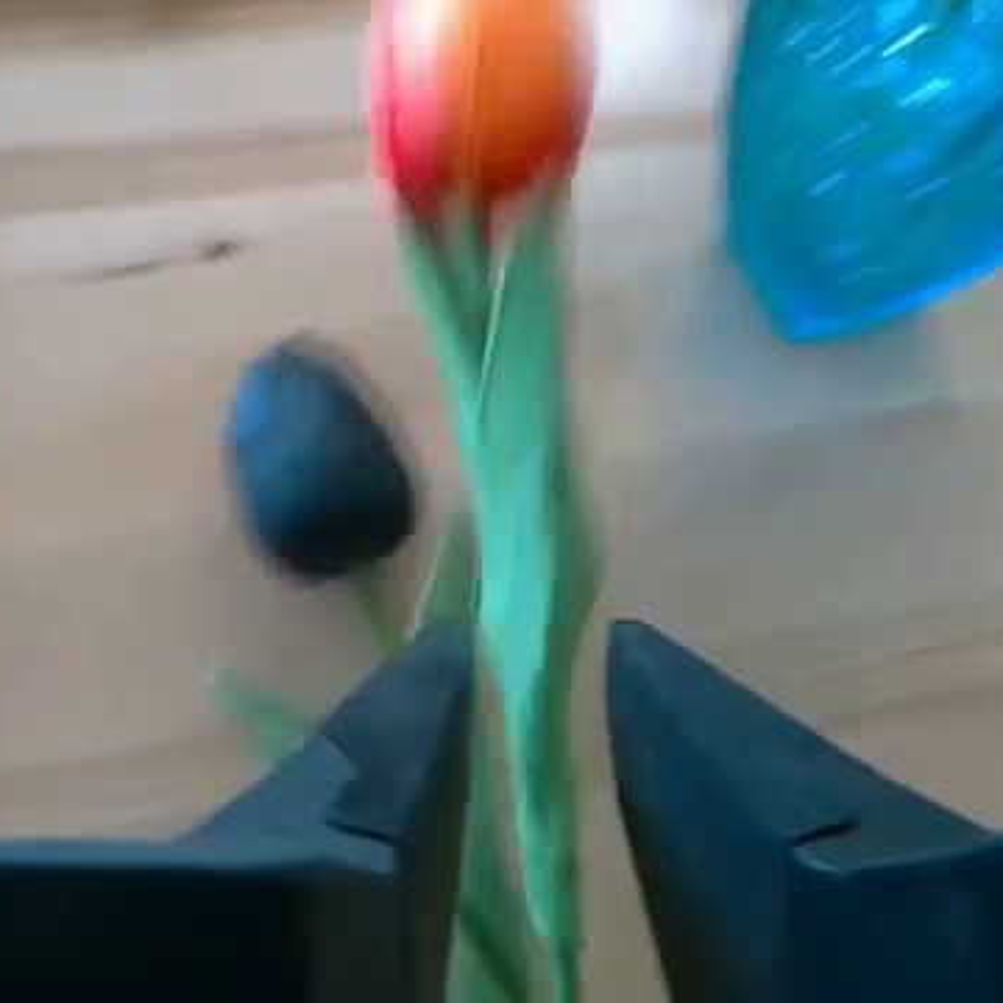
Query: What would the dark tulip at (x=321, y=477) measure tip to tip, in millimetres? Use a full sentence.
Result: Based on the photo, the length of the dark tulip at (x=321, y=477) is estimated at 47 mm.
